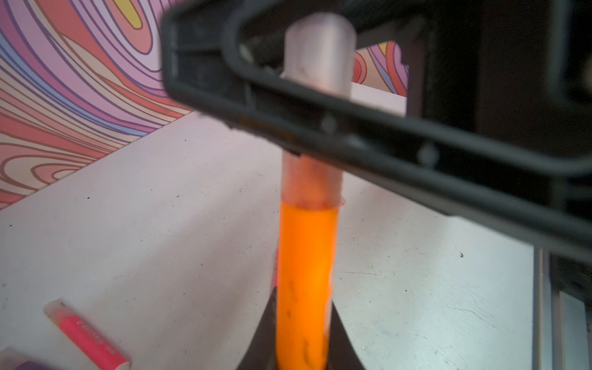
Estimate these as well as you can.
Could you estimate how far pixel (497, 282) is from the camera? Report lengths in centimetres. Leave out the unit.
25.6

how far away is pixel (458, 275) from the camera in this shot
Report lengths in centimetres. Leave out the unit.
26.3

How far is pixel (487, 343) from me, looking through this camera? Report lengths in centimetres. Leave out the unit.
21.9

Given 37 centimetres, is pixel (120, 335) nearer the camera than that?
yes

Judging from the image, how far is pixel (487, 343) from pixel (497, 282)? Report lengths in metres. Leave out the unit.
0.074

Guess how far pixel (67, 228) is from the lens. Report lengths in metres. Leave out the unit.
0.325

